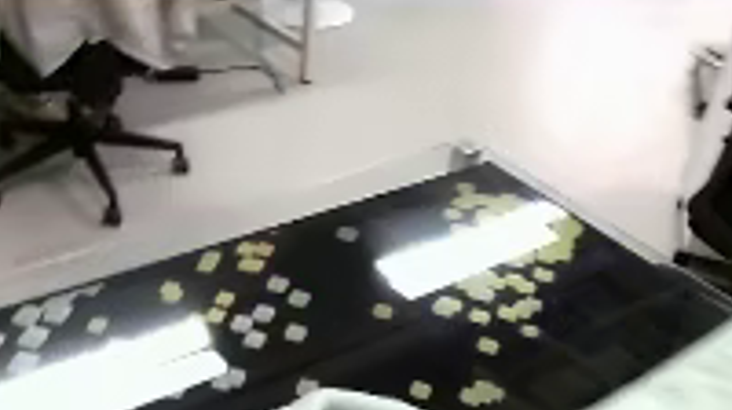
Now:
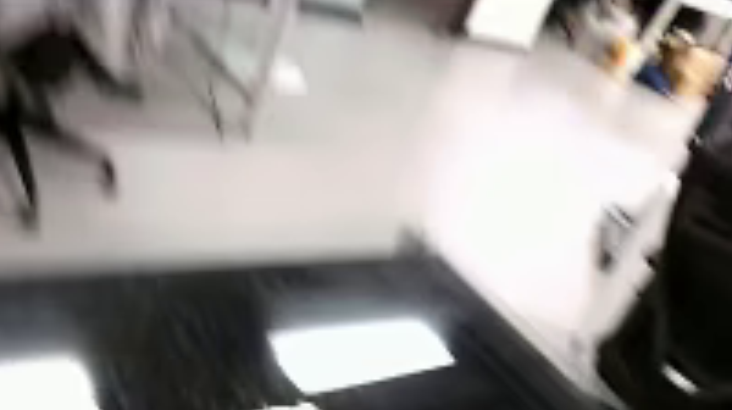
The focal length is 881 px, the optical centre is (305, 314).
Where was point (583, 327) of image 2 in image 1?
[682, 184]
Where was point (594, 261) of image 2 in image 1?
[690, 110]
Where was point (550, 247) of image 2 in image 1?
[637, 106]
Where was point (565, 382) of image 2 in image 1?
[645, 264]
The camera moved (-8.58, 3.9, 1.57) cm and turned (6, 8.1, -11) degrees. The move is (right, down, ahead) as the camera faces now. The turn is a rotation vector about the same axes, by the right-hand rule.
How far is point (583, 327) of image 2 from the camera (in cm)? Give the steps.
In image 1: (682, 184)
Lens distortion: small
With the camera's turn undone = (682, 184) rotated by (-6, -8.1, 11) degrees = (549, 339)
Disparity in x = 549 - 583 = -34 px
Pixels from centre = 549 - 305 = 244 px
Depth = (focal length * move right - pixels from centre * move ahead) / disparity = (881 * (-8.58) - 244 * 1.57) / (-34) = (-7558.98 - 383.08) / (-34) = -7942.06 / (-34) = 233.6 cm
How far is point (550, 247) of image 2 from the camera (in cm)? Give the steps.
In image 1: (637, 106)
Lens distortion: small
With the camera's turn undone = (637, 106) rotated by (-6, -8.1, 11) degrees = (520, 259)
Disparity in x = 520 - 550 = -30 px
Pixels from centre = 520 - 305 = 215 px
Depth = (focal length * move right - pixels from centre * move ahead) / disparity = (881 * (-8.58) - 215 * 1.57) / (-30) = (-7558.98 - 337.55) / (-30) = -7896.53 / (-30) = 263.2 cm
